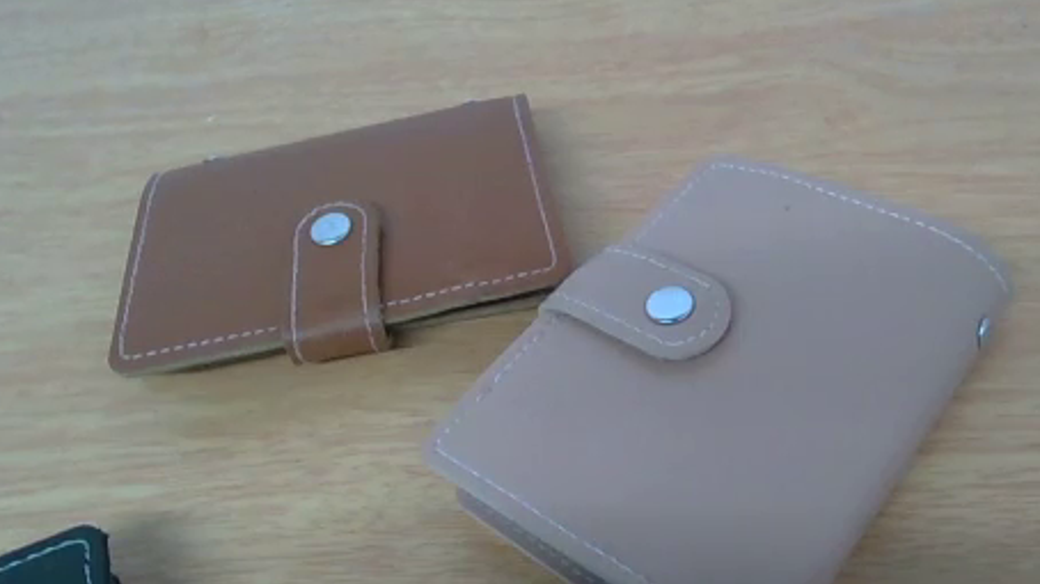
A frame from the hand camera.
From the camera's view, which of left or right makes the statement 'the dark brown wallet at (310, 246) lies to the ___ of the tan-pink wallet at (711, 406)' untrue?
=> right
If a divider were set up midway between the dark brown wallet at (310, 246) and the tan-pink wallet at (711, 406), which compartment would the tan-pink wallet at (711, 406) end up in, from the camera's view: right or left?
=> right
